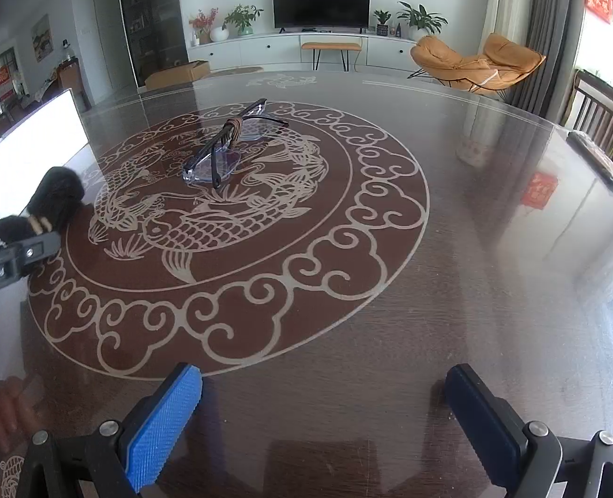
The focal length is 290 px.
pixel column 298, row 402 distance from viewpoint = 10.4 cm
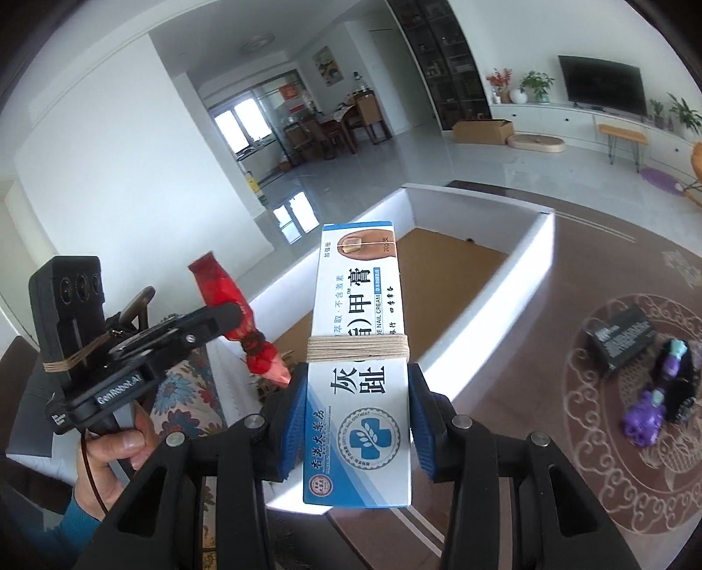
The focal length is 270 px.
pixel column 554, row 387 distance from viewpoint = 24.4 cm
